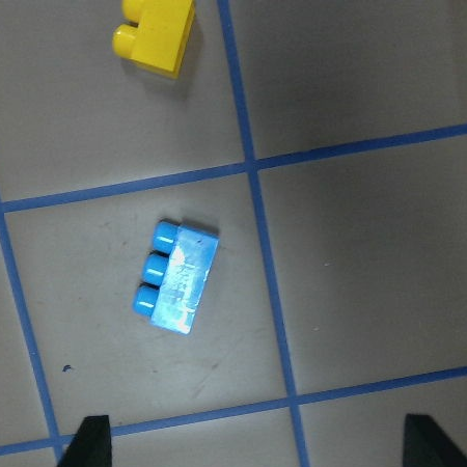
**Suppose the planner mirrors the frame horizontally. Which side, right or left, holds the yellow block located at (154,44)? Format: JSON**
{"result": "right"}

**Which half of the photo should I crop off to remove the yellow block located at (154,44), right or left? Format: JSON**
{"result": "left"}

